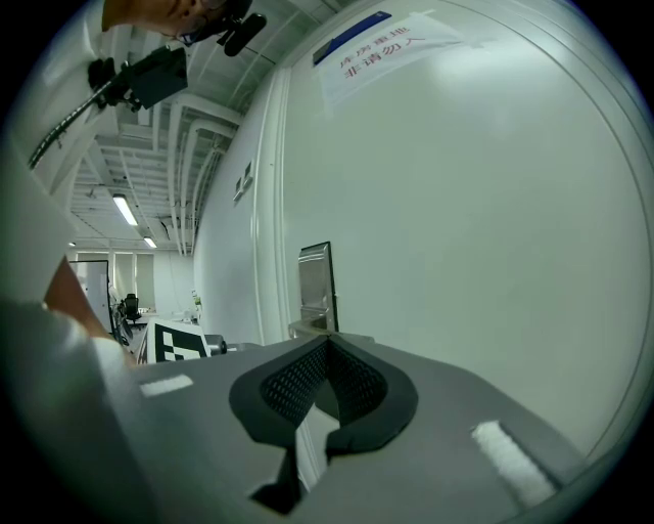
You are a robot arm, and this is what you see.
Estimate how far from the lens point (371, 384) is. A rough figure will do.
roughly 62 millimetres
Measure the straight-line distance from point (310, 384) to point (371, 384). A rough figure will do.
roughly 40 millimetres
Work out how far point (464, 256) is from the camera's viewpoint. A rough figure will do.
roughly 123 millimetres
